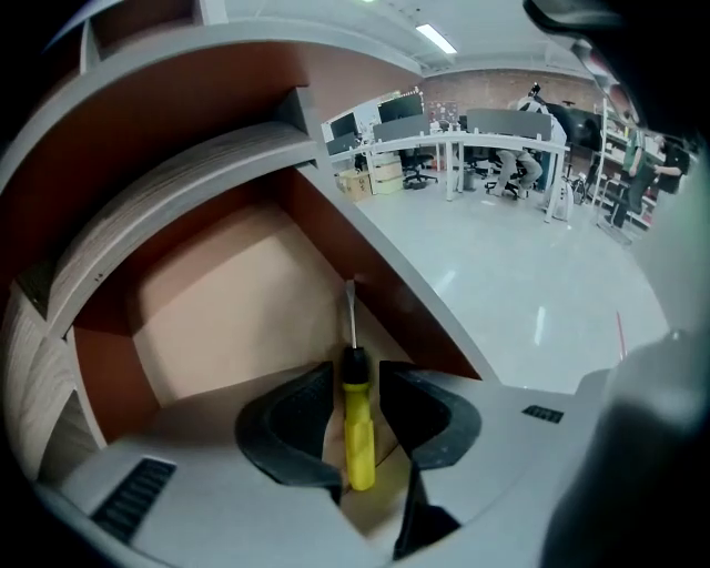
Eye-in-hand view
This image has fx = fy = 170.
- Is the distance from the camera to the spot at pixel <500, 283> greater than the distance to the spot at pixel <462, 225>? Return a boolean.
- False
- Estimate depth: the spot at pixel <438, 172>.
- Roughly 3.3 meters.
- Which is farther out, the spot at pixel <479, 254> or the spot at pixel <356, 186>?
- The spot at pixel <356, 186> is farther.
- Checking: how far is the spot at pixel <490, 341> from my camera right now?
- Looks like 0.6 meters.
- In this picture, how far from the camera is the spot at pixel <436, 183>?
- The depth is 2.6 meters.
